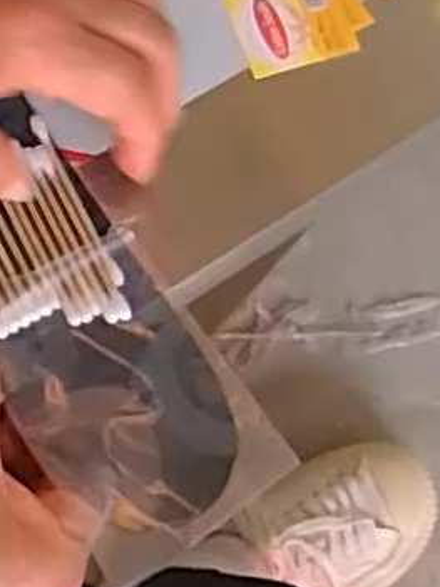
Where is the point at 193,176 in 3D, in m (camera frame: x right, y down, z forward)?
(-0.010, -0.045, 0.370)

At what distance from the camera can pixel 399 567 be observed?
2.437 ft

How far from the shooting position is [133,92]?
0.974ft

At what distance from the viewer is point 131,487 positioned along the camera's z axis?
31.0 centimetres

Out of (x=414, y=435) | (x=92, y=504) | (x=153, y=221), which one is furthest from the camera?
(x=414, y=435)

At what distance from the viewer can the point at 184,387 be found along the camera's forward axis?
0.322 m

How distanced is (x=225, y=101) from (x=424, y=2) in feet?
0.306

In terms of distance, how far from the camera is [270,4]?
37.0 cm

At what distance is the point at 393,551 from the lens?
735 millimetres

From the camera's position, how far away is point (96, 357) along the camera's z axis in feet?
1.063

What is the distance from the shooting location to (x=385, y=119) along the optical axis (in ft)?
1.222

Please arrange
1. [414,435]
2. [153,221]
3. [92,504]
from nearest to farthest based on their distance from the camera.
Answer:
[92,504], [153,221], [414,435]

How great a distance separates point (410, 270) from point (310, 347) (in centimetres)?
11.1

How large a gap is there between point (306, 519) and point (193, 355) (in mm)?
396

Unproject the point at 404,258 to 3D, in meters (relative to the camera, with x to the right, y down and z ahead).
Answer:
(0.154, -0.032, 0.840)

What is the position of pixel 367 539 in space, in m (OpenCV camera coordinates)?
(0.100, 0.166, 0.720)

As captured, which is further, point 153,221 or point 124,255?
point 153,221

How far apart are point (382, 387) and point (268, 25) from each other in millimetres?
486

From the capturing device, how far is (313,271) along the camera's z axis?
0.829 m

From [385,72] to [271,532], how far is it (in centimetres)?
39.0

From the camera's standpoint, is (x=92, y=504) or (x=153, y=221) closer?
(x=92, y=504)
